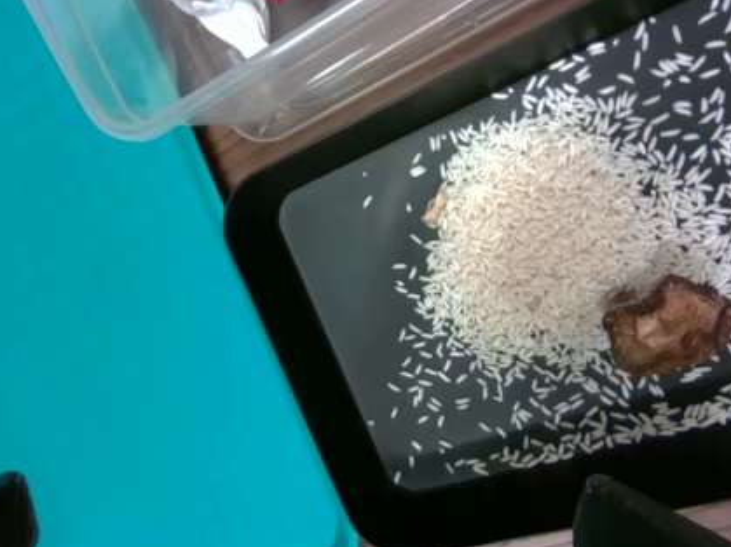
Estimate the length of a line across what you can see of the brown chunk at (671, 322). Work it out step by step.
Real size ≈ 3.4 cm
Edge pixels: (659, 283), (685, 367)
Size in pixels = √((685 - 659)² + (367 - 283)²) = 88 px
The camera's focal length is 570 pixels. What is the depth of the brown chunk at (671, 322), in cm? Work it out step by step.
Depth = focal length × real size / size in pixels = 570 × 3.4 / 88 = 22.0 cm
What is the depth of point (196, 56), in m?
0.27
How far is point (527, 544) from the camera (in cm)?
27.8
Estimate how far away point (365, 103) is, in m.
0.26
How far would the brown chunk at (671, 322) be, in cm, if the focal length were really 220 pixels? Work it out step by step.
Depth = focal length × real size / size in pixels = 220 × 3.4 / 88 = 8.5 cm
